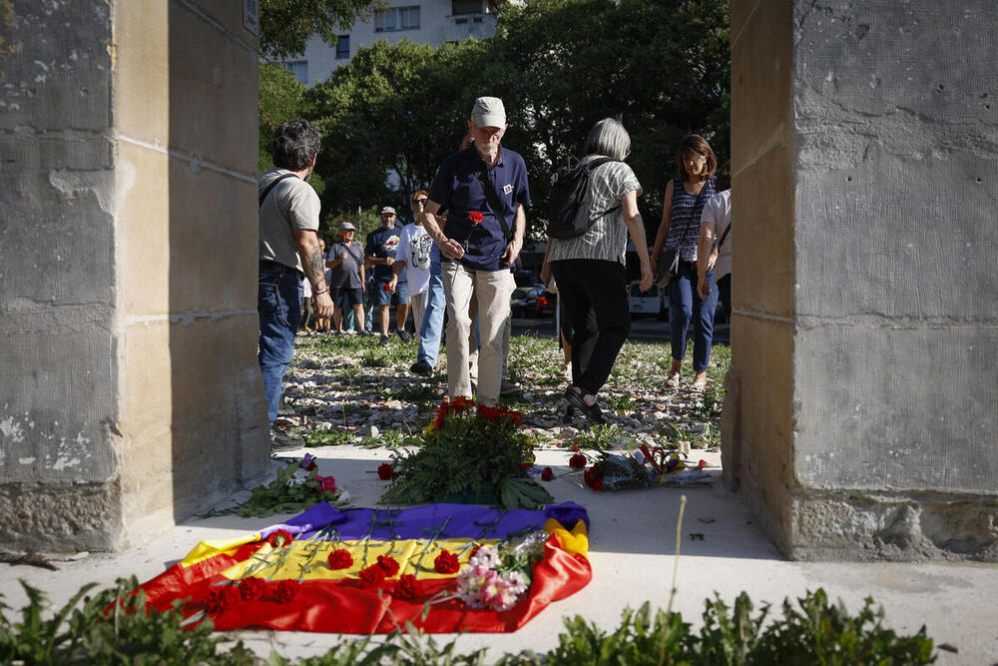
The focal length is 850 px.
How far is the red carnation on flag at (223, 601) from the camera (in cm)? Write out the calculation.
Endpoints: (206, 598), (238, 598)
Actual size ≈ 10.5 cm
Apparent size = 238 - 206 = 32 px
Depth = focal length × actual size / apparent size = 850 × 10.5 / 32 = 278.9 cm
